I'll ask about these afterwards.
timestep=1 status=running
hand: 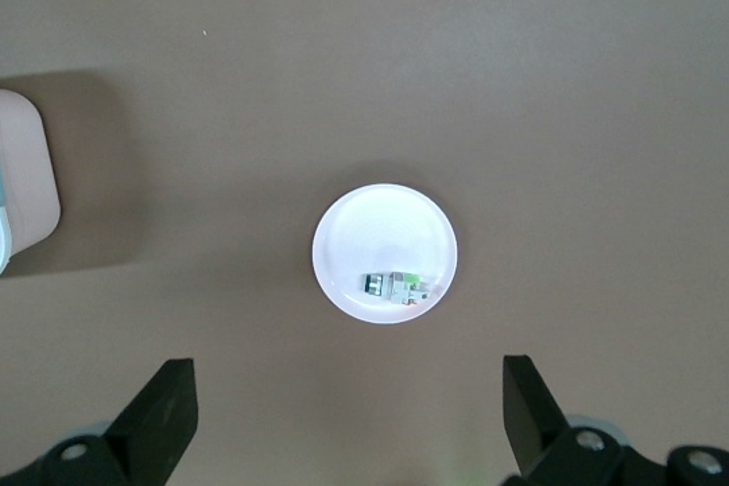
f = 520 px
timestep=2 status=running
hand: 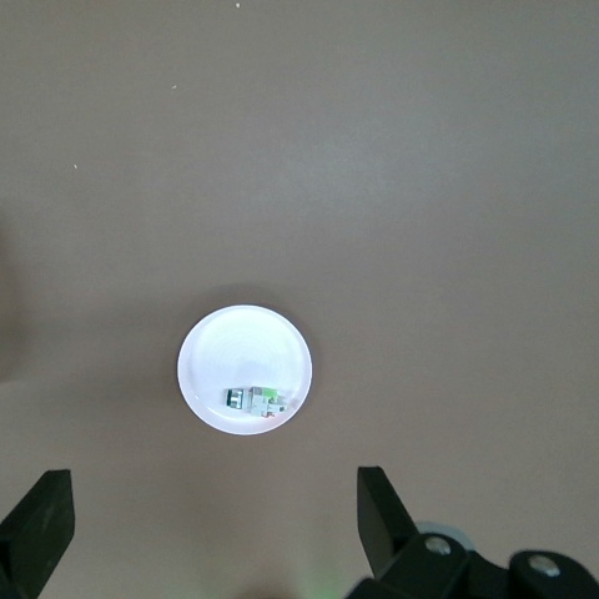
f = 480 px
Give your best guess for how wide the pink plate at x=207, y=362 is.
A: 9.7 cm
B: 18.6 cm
B
